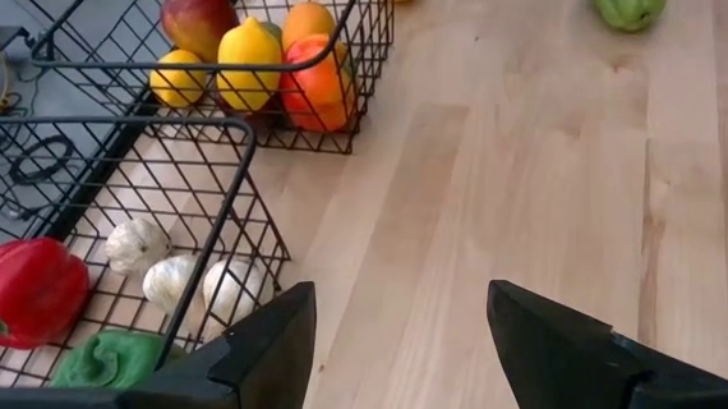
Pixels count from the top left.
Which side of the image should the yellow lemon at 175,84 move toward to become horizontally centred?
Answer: right
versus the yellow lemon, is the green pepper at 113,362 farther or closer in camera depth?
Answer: closer
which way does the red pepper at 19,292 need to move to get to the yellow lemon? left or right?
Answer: right
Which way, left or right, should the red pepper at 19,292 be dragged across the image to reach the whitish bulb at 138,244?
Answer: right
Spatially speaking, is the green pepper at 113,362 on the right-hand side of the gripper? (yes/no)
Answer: no
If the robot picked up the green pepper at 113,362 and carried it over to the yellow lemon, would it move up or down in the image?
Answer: up
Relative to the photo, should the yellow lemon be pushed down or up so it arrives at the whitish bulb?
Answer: down
